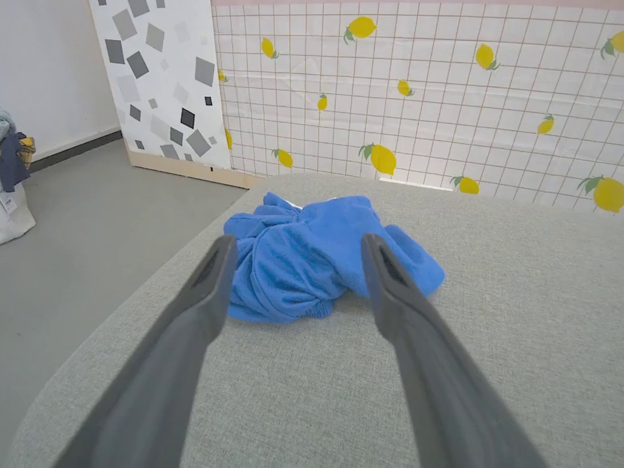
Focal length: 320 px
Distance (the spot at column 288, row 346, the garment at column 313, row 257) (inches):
2.9
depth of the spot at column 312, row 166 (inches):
42.7
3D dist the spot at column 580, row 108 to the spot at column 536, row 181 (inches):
7.8
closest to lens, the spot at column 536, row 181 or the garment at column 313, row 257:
garment at column 313, row 257
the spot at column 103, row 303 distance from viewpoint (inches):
30.4
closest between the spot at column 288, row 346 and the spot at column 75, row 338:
spot at column 288, row 346
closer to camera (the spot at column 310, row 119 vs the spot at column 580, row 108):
spot at column 580, row 108
